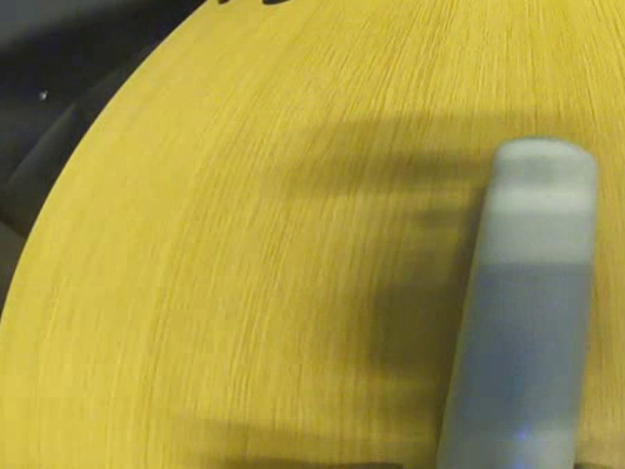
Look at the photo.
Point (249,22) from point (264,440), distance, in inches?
15.2 inches
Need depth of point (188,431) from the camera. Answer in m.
0.175 metres
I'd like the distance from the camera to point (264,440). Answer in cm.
15.9 centimetres
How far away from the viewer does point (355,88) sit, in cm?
25.0 centimetres
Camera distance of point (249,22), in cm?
37.8 centimetres
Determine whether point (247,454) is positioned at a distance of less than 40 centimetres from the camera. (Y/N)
Y
